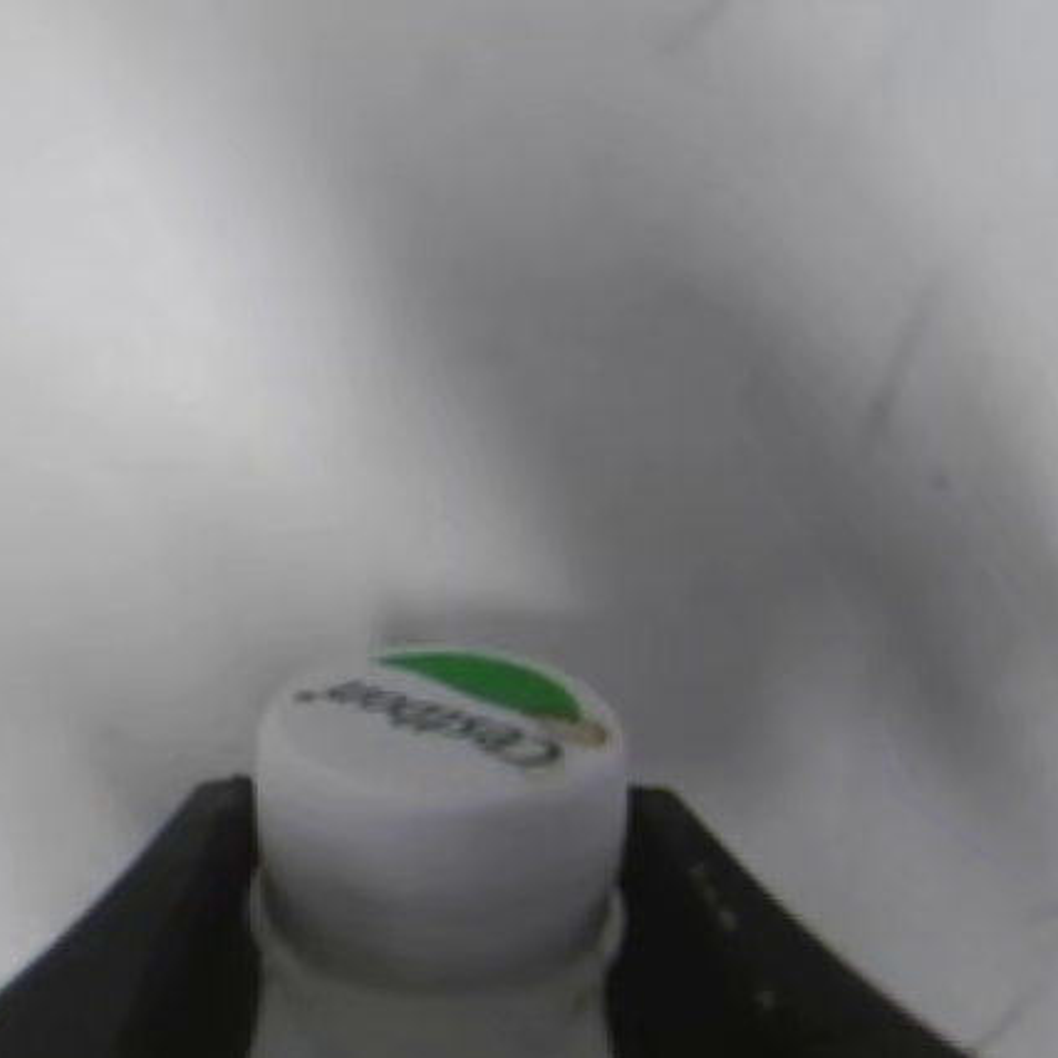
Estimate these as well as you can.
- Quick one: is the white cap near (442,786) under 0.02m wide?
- no
